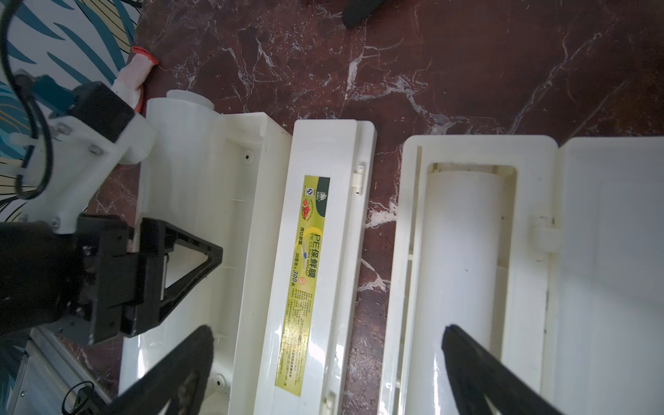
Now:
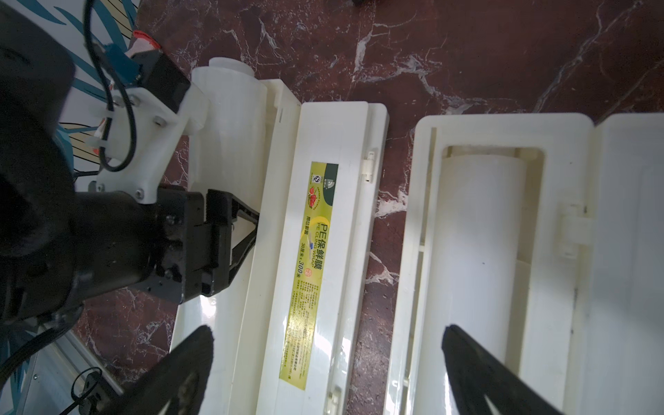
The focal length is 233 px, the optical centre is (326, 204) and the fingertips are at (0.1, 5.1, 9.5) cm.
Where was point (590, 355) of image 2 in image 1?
[561, 352]
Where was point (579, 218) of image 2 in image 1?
[547, 228]
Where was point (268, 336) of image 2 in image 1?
[263, 346]
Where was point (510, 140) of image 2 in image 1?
[487, 158]
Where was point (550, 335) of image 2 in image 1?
[526, 335]
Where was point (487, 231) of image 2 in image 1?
[470, 240]
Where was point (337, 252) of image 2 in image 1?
[330, 261]
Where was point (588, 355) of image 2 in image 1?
[560, 352]
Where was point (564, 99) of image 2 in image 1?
[536, 118]
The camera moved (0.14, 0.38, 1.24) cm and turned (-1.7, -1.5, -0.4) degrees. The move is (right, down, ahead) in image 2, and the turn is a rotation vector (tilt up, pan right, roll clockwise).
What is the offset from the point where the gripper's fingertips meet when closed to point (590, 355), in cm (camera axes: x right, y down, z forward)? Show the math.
In image 1: (561, 352)
Lens distortion: small
Corrected for the turn = (561, 352) rotated by (1.7, 1.5, 0.4) degrees = (568, 348)
Parallax in x = 568 − 590 = -22 px
Pixels from centre = 568 − 326 = 242 px
Depth = (focal length × move right − pixels from centre × move ahead) / parallax = (233 × 0.14 − 242 × 1.24) / (-22) = (32.62 − 300.08) / (-22) = -267.46 / (-22) = 12.2 cm
Right of the camera ≈ 13.9 cm
Down from the camera ≈ 7.4 cm
Offset = (right, down, depth) − fingertips = (13.9, 7.4, 12.2) − (0.1, 5.1, 9.5) = (13.8, 2.3, 2.7) cm
Would the fingertips close on that exact spot? no
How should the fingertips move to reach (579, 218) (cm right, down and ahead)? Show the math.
In image 1: (547, 228)
Lens distortion: small
Corrected for the turn = (547, 228) rotated by (1.7, 1.5, 0.4) degrees = (558, 223)
Parallax in x = 558 − 579 = -21 px
Pixels from centre = 558 − 326 = 232 px
Depth = (focal length × move right − pixels from centre × move ahead) / parallax = (233 × 0.14 − 232 × 1.24) / (-21) = (32.62 − 287.68) / (-21) = -255.06 / (-21) = 12.1 cm
Right of the camera = (x − centre x) × depth / focal length = (579 − 326) × 12.1 / 233 = 13.1 cm
Down from the camera = (y − centre y) × depth / focal length = (218 − 204) × 12.1 / 233 = 0.7 cm
Offset = (right, down, depth) − fingertips = (13.1, 0.7, 12.1) − (0.1, 5.1, 9.5) = (13.0, -4.4, 2.6) cm
Would the fingertips close on that exact spot? no
